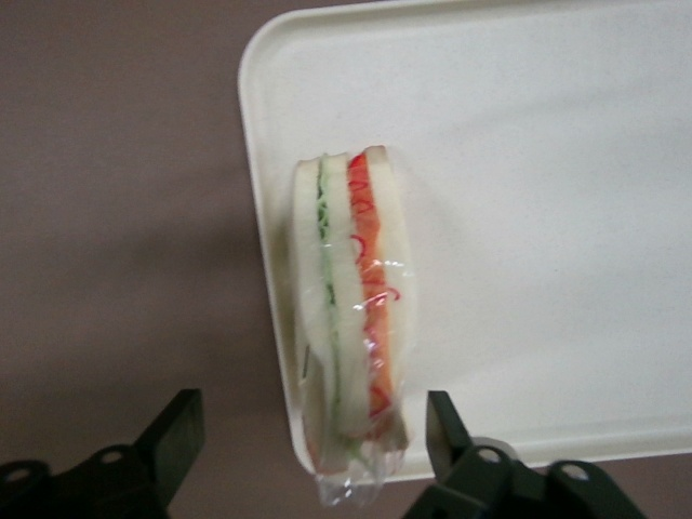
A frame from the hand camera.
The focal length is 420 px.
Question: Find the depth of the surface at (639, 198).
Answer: ~23.1 centimetres.

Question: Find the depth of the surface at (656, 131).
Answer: ~22.2 centimetres.

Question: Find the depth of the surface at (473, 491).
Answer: ~9.2 centimetres.

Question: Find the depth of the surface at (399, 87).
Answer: ~21.6 centimetres.

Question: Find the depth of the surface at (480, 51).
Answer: ~21.2 centimetres.

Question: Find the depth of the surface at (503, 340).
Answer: ~24.9 centimetres.

